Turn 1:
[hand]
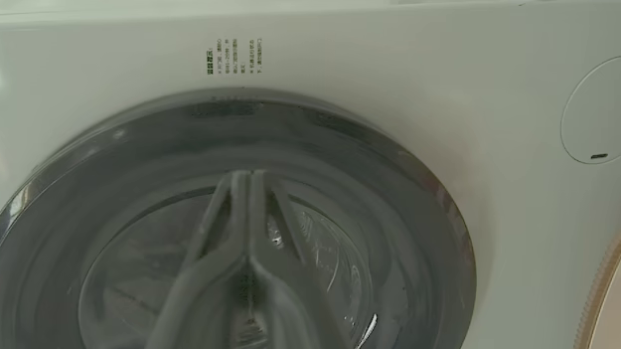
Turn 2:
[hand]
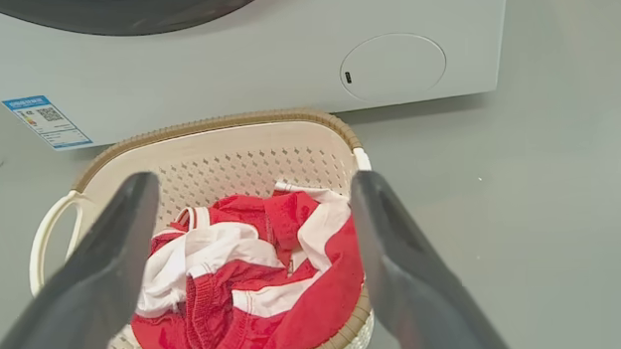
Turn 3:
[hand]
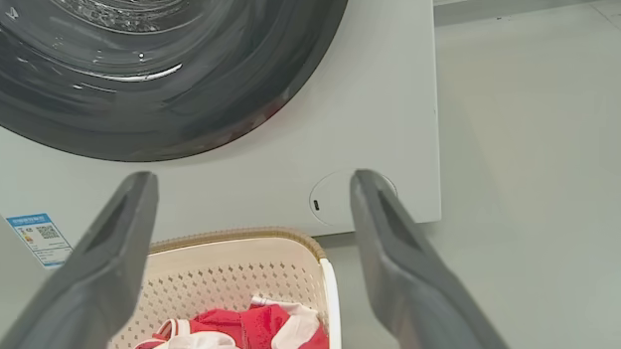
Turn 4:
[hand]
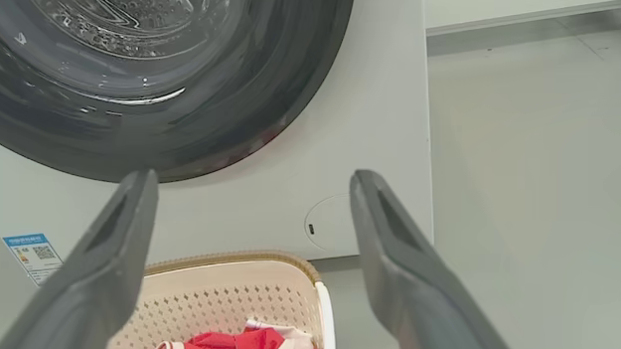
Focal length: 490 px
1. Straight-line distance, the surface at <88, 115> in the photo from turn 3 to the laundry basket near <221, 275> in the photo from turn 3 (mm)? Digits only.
235
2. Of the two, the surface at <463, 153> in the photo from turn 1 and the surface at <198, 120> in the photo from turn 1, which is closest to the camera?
surface at <198, 120> in the photo from turn 1
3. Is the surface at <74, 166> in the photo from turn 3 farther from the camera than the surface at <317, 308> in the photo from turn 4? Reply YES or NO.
YES.
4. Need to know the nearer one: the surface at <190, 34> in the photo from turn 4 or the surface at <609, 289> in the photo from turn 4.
surface at <190, 34> in the photo from turn 4
